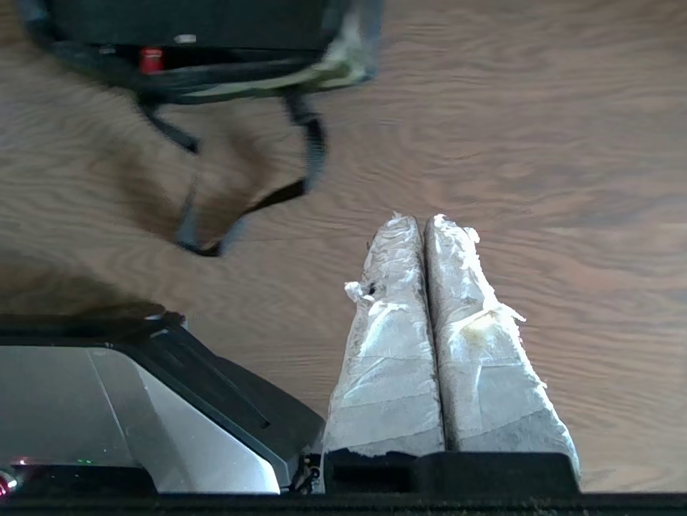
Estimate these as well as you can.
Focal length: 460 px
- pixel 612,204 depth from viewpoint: 52 cm
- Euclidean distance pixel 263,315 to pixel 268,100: 26 cm
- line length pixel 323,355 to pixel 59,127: 43 cm
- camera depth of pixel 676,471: 56 cm
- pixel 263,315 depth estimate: 60 cm
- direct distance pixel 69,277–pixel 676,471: 83 cm
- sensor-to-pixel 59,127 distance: 60 cm
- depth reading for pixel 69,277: 63 cm
